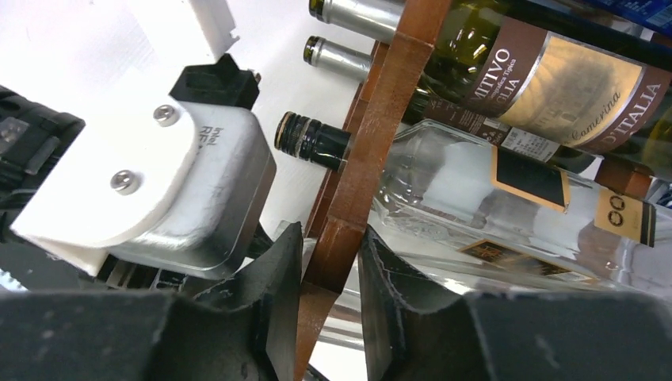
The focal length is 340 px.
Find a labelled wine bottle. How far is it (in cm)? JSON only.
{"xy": [532, 67], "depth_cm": 20.0}
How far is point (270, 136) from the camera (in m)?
0.378
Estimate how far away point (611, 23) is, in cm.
23.5
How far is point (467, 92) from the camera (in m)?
0.222
